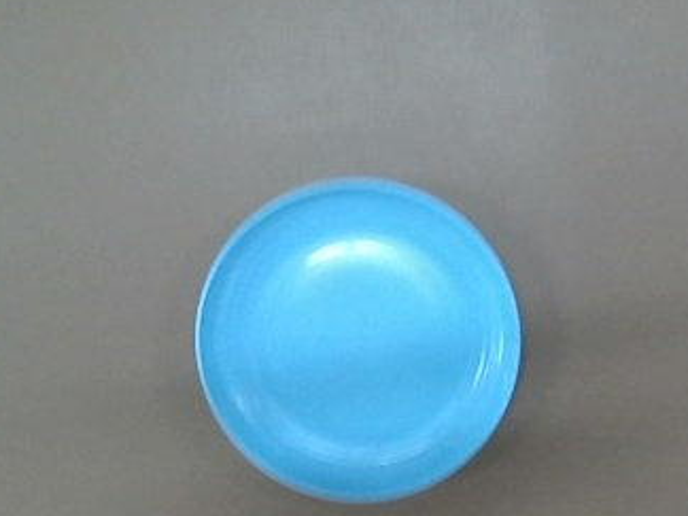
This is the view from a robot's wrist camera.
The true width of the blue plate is 8 inches.
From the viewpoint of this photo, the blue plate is 21 inches away.
